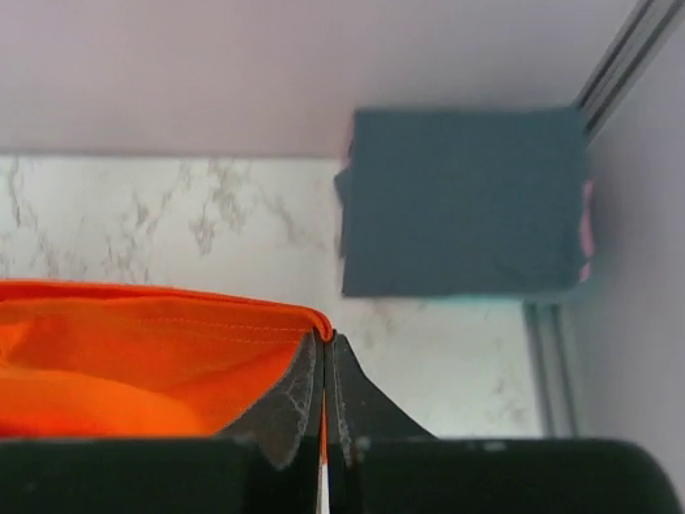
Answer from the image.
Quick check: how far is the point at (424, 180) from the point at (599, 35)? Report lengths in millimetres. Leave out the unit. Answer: 213
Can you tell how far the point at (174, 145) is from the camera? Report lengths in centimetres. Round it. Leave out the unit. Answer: 64
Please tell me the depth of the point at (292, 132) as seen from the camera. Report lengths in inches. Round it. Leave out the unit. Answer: 24
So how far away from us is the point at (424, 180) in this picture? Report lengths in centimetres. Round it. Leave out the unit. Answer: 52
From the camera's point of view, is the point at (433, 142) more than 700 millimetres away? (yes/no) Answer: no
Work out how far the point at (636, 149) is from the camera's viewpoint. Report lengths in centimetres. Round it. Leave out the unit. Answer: 50
